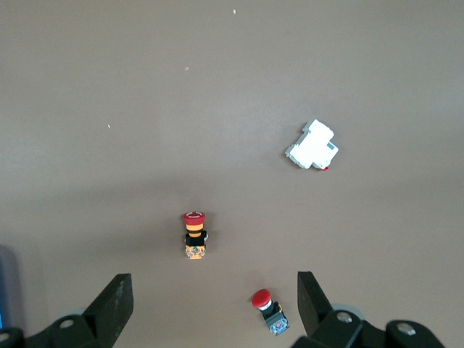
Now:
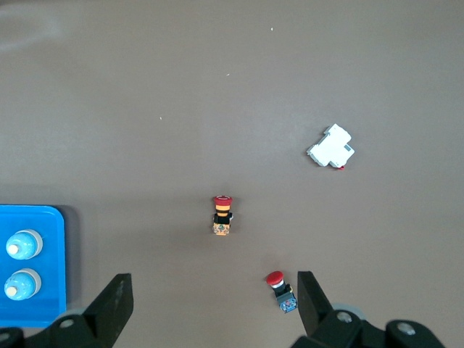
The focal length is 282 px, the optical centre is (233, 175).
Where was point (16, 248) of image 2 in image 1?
out of view
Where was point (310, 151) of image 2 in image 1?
[290, 153]
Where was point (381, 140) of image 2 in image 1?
[365, 134]
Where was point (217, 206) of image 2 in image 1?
[187, 226]
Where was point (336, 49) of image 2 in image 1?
[310, 33]
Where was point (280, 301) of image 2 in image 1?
[270, 323]
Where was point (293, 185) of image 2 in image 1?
[274, 193]
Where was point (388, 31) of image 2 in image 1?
[365, 11]
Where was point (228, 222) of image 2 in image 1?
[202, 243]
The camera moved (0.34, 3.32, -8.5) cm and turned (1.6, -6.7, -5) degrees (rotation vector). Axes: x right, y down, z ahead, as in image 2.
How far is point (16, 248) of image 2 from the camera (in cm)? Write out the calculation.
In image 1: out of view, so can't triangulate
Estimated depth ~ 56.3 cm
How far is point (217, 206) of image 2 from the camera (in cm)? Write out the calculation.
In image 1: (187, 226)
Lens distortion: small
Without the rotation = (187, 226) rotated by (-1.6, 6.7, 5) degrees = (216, 231)
Parallax in y = 231 - 206 = 25 px
Pixels from centre = 231 - 175 = 56 px
Depth = (focal length * move down - pixels from centre * move ahead) / parallax = (282 * 3.32 - 56 * (-8.5)) / 25 = (936.24 - (-476)) / 25 = 1412.24 / 25 = 56.5 cm
